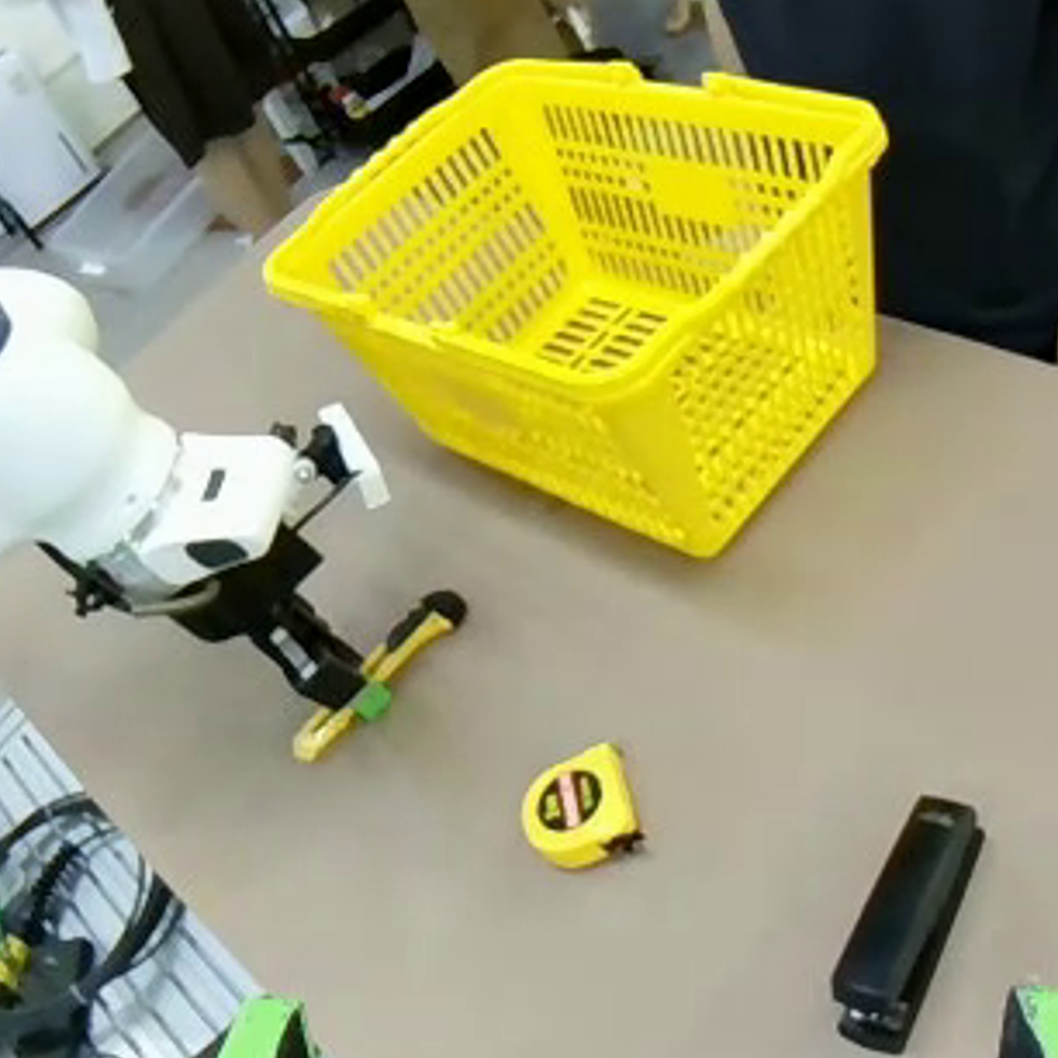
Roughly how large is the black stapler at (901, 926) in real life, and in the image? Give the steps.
Real size ≈ 11.9 cm
Edges: (857, 1044), (947, 804)
Apparent size = √((947 - 857)² + (1044 - 804)²) = 256 px
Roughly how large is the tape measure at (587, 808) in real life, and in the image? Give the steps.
Real size ≈ 6.0 cm
Edges: (526, 836), (627, 791)
Apparent size = √((627 - 526)² + (836 - 791)²) = 111 px
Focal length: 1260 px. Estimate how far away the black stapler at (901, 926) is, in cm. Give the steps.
Depth = focal length · real size / apparent size = 1260 · 11.9 / 256 = 58.6 cm
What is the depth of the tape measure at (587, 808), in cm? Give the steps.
Depth = focal length · real size / apparent size = 1260 · 6.0 / 111 = 68.1 cm
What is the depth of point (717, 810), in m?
0.658
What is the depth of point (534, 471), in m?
0.814
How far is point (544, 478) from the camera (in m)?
0.808
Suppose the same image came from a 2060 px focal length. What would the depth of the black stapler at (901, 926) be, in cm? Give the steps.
Depth = focal length · real size / apparent size = 2060 · 11.9 / 256 = 95.8 cm
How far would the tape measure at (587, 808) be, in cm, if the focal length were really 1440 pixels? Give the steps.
Depth = focal length · real size / apparent size = 1440 · 6.0 / 111 = 77.8 cm
